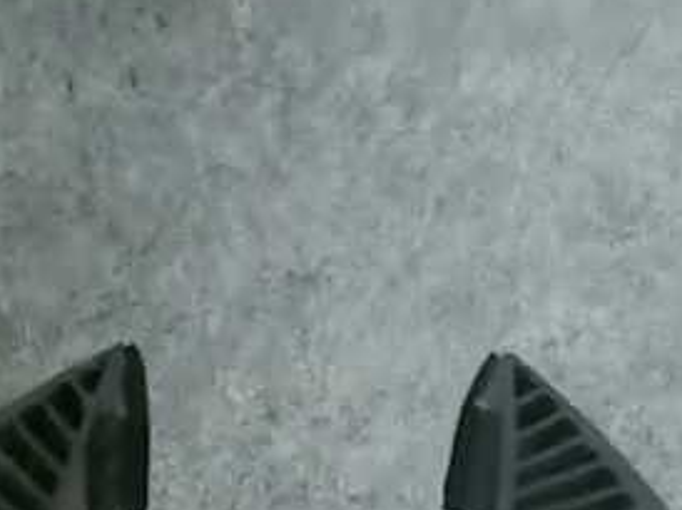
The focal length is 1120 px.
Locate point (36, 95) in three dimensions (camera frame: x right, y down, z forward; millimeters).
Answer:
(-71, -37, 257)

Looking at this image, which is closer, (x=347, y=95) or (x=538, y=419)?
(x=538, y=419)

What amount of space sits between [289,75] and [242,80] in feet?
0.039

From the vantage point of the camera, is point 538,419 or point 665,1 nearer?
point 538,419

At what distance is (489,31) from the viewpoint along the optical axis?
28.6 cm

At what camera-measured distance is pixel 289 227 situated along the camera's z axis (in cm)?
26.9

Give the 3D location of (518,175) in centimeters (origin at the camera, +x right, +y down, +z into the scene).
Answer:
(4.4, -2.0, 28.5)

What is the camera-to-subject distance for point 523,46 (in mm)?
288

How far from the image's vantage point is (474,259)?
0.280 meters

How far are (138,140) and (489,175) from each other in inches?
3.44

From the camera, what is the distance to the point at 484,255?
28.1cm

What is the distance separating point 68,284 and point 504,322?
10.6cm

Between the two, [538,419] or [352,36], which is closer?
[538,419]

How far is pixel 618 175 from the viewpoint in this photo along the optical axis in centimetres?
29.1

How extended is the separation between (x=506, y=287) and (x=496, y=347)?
1.5 centimetres

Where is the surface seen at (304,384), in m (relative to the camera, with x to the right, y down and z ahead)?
(-0.009, 0.031, 0.267)

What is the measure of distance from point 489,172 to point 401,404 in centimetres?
6.1

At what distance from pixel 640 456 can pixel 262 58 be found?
13.4 centimetres

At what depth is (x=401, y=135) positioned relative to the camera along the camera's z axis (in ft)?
0.912

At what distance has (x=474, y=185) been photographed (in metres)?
0.282

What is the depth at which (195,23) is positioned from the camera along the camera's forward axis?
268 mm
